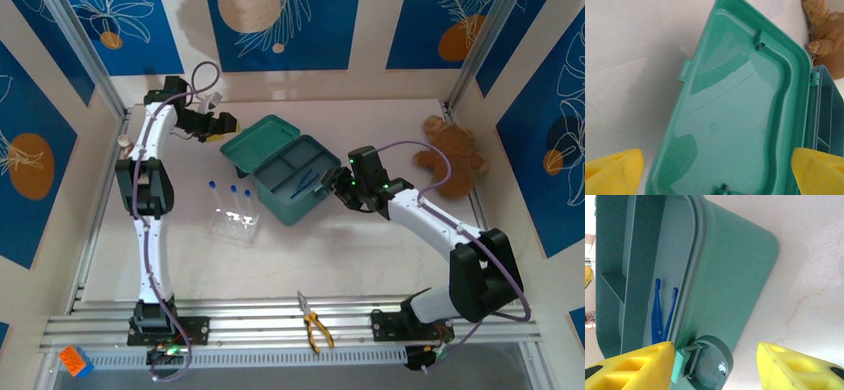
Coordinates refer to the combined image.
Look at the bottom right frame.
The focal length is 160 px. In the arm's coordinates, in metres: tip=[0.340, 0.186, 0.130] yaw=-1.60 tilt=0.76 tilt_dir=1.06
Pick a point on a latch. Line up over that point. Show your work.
Latch: pixel (684, 364)
Where the gripper would land: (780, 312)
Gap right in the picture ≈ -0.026 m
Gap up in the picture ≈ -0.018 m
Picture right, in the arm's axes = (cos(yaw), sin(yaw)) = (cos(-1.60), sin(-1.60)) = (-0.029, -1.000)
Picture up, in the arm's axes = (-sin(yaw), cos(yaw)) = (1.000, -0.029)
Move = gap right × picture right + gap up × picture up = -0.026 × (-0.029, -1.000) + (-0.018) × (1.000, -0.029) = (-0.017, 0.027) m
New position = tip + move = (0.340, 0.186) + (-0.017, 0.027) = (0.323, 0.213) m
Length of the move = √((-0.017)² + 0.027²) = 0.032 m
Lined up before the move (within 0.02 m)? 0.032 ≥ 0.02, so no
